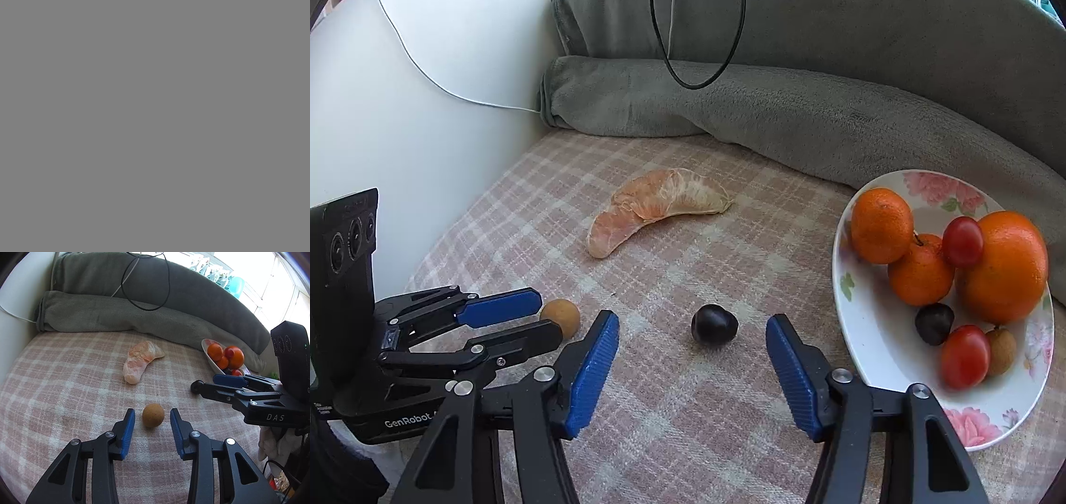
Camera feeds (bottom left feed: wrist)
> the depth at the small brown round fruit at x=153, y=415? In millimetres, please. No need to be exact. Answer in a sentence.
Along the camera's viewing axis, the small brown round fruit at x=153, y=415 is 122 mm out.
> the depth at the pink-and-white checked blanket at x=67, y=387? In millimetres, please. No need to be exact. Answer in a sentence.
Along the camera's viewing axis, the pink-and-white checked blanket at x=67, y=387 is 126 mm out.
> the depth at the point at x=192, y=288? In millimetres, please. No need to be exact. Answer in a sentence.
Along the camera's viewing axis, the point at x=192, y=288 is 217 mm out.
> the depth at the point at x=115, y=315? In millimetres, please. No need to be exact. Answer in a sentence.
Along the camera's viewing axis, the point at x=115, y=315 is 216 mm out.
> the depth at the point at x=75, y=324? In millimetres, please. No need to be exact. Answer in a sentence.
Along the camera's viewing axis, the point at x=75, y=324 is 199 mm out.
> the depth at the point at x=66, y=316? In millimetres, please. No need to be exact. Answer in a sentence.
Along the camera's viewing axis, the point at x=66, y=316 is 183 mm out.
